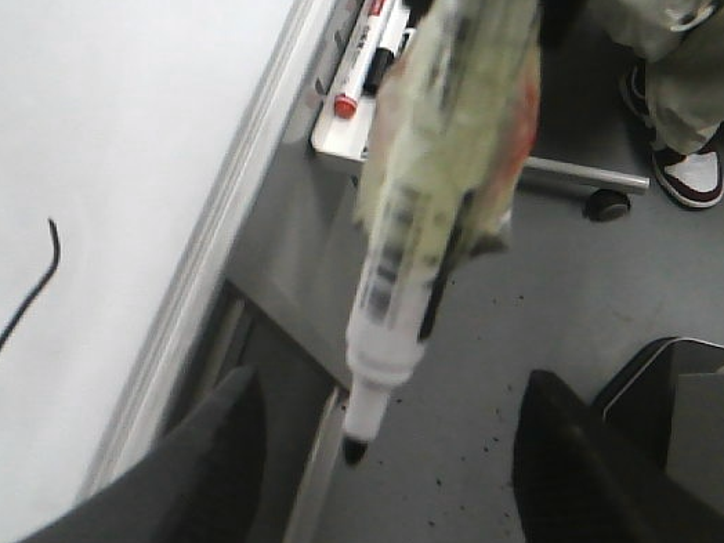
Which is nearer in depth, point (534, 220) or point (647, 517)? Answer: point (647, 517)
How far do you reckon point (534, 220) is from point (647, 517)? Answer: about 1082 mm
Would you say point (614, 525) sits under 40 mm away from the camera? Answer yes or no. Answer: no
